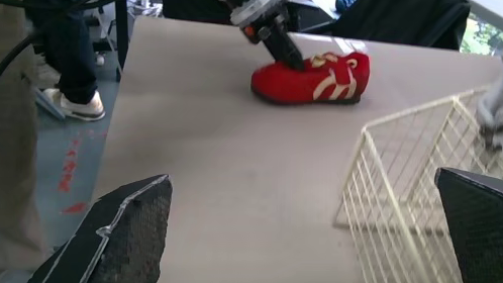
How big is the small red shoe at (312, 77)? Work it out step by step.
Real size ≈ 14.7 cm
Opposite edges: (251, 79), (367, 77)
Size in pixels = sqrt((367 - 251)^2 + (79 - 77)^2) = 116 px
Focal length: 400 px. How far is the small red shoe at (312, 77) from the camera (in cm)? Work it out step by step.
Distance = focal length * real size / size in pixels = 400 * 14.7 / 116 = 50.7 cm
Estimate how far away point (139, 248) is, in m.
0.080
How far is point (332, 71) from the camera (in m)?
0.494
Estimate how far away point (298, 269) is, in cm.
31.1
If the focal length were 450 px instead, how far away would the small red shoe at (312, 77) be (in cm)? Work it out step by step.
Distance = focal length * real size / size in pixels = 450 * 14.7 / 116 = 57.0 cm
